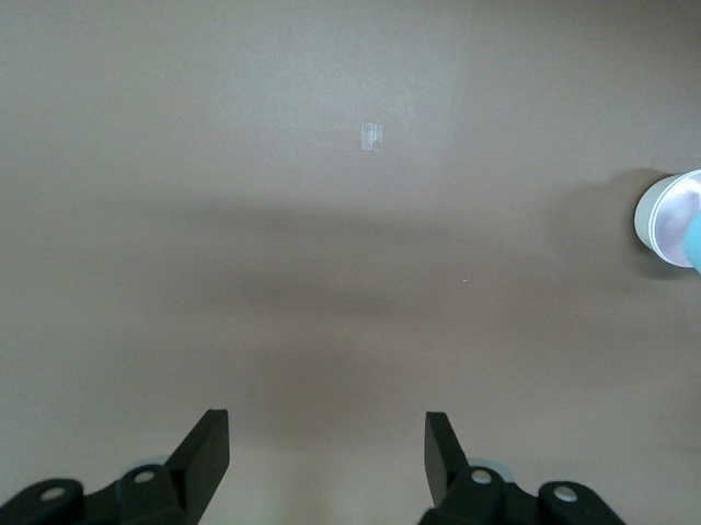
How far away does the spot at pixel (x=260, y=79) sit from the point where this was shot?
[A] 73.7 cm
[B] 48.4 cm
[B]
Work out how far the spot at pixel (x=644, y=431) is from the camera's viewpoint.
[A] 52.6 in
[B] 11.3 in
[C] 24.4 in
[C]
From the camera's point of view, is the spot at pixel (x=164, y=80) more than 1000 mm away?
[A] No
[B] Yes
[A]
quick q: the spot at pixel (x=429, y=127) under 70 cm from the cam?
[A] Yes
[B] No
[A]
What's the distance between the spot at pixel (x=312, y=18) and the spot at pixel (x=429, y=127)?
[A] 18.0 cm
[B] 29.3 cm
[A]
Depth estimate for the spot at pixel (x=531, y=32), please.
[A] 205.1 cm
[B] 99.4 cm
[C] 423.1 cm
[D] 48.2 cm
[D]
